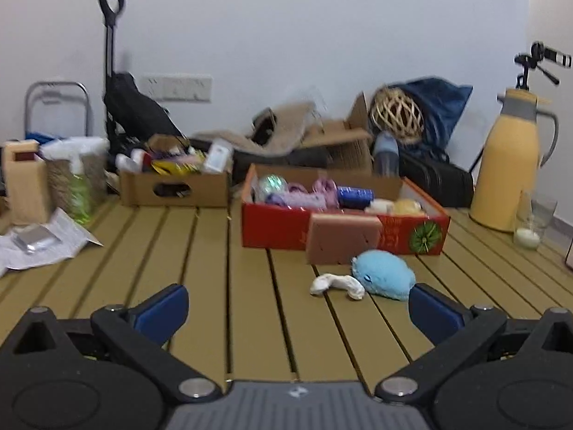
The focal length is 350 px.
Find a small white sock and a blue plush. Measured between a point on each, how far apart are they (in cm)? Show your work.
Small white sock: at (337, 285), depth ≈ 40.9 cm
Blue plush: at (384, 274), depth ≈ 41.6 cm
Offset in the image plane ≈ 6.0 cm
Depth offset = 41.6 − 40.9 = 0.7 cm
Total distance = √(offset in the image plane² + depth offset²) = √(6.0² + 0.7²) = 6.0 cm
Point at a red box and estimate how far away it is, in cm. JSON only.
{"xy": [282, 227], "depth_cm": 49.2}
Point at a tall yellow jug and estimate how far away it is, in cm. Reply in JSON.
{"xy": [509, 170], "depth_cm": 61.8}
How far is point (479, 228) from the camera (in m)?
0.66
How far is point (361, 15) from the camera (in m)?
1.12
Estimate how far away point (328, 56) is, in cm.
114.8
